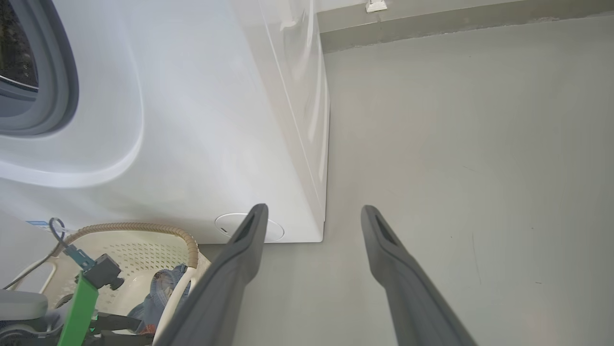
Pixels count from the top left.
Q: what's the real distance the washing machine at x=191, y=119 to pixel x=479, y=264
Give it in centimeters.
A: 38.0 centimeters
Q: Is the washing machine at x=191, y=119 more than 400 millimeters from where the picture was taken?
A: no
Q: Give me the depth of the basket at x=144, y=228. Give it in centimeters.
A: 31.1 centimeters
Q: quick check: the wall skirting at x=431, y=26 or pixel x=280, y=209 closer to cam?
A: pixel x=280, y=209
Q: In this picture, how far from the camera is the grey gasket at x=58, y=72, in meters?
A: 0.183 meters
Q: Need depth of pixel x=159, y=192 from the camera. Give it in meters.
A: 0.272 meters
